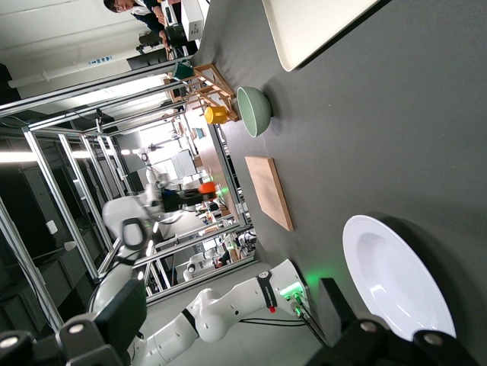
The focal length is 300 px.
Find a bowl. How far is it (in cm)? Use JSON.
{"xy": [254, 106], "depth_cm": 70.7}
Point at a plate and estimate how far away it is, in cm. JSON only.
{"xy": [394, 284], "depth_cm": 45.9}
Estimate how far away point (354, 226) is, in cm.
46.6
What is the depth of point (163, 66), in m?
1.492
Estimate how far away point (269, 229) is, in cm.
129.0
